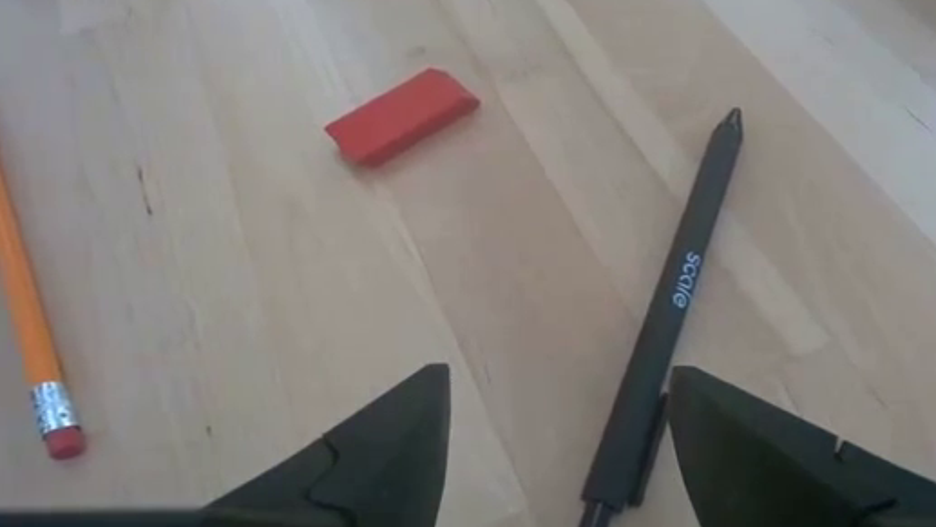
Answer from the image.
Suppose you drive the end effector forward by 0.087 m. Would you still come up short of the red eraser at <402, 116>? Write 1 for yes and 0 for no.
1

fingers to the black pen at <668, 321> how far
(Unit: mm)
Distance is 59 mm.

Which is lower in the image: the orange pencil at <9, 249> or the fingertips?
In the image, the fingertips appear lower than the orange pencil at <9, 249>.

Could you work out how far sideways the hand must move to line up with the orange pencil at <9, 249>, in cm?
Approximately 16.2 cm to the left.

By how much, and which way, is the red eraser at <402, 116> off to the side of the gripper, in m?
Best guess: 0.048 m to the left.

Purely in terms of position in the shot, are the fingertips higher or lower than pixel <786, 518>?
In the shot, the fingertips appear higher than pixel <786, 518>.

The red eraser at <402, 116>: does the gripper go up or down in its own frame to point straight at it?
It's up.

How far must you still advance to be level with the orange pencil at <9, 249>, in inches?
Roughly 2.9 in.

